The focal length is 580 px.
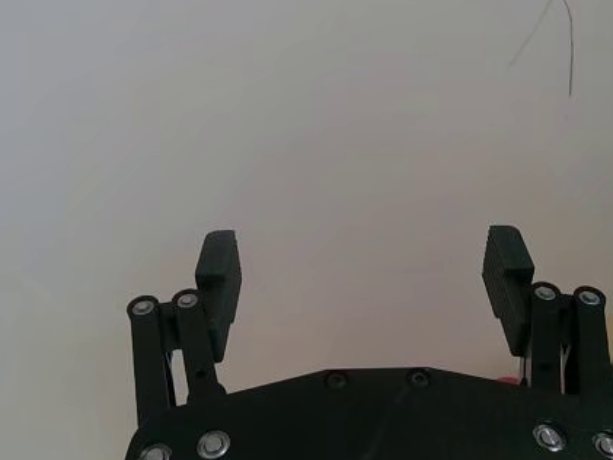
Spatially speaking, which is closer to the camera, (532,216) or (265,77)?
(265,77)

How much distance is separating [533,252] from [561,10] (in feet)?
0.855

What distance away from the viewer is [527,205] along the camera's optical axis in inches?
24.29

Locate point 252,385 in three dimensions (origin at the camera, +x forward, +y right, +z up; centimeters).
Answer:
(53.4, -4.8, -14.1)

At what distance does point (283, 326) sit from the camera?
53.9cm

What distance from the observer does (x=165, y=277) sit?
1.630 feet

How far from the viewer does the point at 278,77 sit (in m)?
0.491

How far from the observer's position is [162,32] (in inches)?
17.84

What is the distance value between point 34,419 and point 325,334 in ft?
0.828

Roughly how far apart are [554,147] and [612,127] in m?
0.079

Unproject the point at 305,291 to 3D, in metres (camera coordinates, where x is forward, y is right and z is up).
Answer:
(0.542, -0.001, -0.057)

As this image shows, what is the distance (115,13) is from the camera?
0.440 metres

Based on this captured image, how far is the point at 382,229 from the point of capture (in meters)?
0.562

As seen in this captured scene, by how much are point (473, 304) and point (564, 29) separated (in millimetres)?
307

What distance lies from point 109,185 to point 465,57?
348 mm

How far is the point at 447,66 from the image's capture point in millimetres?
541

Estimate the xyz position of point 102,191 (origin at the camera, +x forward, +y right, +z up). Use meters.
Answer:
(0.467, -0.162, 0.031)

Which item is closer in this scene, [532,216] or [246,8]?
[246,8]

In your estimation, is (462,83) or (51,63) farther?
(462,83)

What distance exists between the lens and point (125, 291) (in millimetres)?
488

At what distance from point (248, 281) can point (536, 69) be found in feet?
1.194
